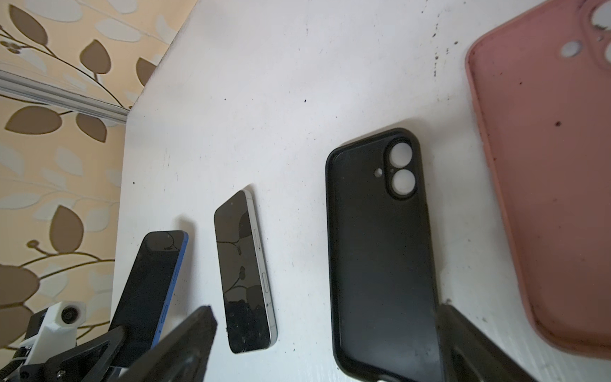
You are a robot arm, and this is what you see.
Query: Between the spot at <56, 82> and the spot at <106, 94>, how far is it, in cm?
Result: 9.4
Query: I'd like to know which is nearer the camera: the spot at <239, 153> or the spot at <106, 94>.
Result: spot at <239, 153>
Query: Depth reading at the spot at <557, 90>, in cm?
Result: 10.4
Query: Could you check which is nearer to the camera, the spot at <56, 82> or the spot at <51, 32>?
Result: spot at <51, 32>
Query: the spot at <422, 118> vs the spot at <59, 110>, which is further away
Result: spot at <59, 110>
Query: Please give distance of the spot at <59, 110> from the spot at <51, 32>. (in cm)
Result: 22.9
